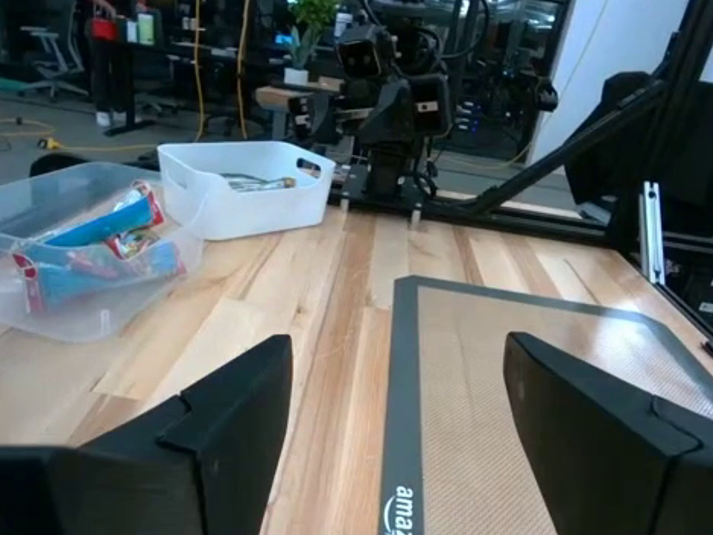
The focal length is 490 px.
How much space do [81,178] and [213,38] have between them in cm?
401.9

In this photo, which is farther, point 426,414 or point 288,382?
point 426,414

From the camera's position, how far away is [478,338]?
0.455 meters

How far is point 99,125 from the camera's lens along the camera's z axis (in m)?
4.168

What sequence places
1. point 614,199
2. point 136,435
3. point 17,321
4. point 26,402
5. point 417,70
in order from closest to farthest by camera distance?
point 136,435
point 26,402
point 17,321
point 417,70
point 614,199

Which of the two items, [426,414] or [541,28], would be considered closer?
[426,414]

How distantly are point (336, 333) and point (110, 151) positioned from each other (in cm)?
368.4

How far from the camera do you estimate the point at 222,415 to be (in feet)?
0.224

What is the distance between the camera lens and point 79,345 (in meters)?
0.368

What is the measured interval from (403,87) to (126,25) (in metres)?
4.242

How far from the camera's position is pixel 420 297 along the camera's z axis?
20.34 inches

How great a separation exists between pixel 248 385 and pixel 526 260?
2.036 feet

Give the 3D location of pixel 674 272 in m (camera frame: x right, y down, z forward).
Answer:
(0.478, 0.008, 0.733)

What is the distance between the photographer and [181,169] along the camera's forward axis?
0.562m

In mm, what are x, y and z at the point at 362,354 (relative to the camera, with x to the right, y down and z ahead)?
(5, 73, 408)

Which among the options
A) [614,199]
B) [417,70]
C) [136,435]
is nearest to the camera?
[136,435]

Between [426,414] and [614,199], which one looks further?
[614,199]

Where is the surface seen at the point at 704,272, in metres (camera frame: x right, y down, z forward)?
(0.526, 0.008, 0.736)

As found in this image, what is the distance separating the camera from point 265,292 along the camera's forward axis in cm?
47.9

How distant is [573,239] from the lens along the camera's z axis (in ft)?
2.455

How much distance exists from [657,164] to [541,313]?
1.124 ft

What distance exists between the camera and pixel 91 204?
0.539 meters

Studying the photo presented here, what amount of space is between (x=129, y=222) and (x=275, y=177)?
28.4cm
